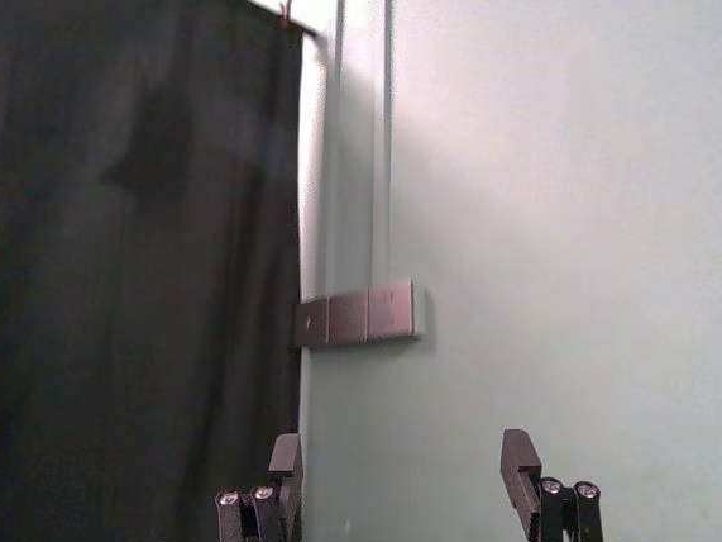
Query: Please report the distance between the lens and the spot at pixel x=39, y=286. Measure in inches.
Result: 28.3 inches
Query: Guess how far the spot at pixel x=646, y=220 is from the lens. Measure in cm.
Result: 63.1 centimeters
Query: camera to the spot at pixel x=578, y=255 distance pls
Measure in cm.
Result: 67.5 centimeters
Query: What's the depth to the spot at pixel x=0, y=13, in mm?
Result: 735 millimeters
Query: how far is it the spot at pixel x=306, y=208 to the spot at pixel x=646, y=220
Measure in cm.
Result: 61.1 centimeters
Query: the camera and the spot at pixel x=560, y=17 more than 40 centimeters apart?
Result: yes
